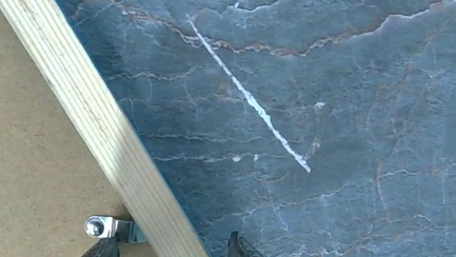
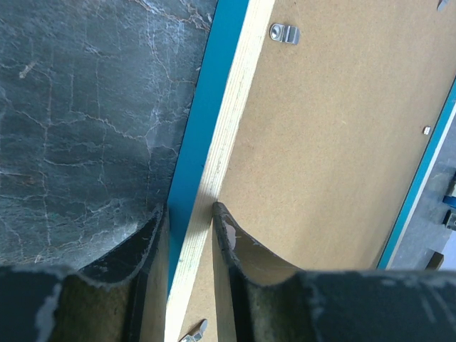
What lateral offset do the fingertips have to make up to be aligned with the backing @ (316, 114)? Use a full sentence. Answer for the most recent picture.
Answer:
The TCP must translate sideways to align with the backing @ (316, 114), by 7.9cm to the right.
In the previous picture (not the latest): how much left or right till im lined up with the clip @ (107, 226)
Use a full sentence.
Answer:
With respect to the gripper tips, the lateral displacement of the clip @ (107, 226) is 2.2cm to the left.
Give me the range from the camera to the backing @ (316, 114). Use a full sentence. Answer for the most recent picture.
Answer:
Looking through the camera, the backing @ (316, 114) is about 19.4cm away.
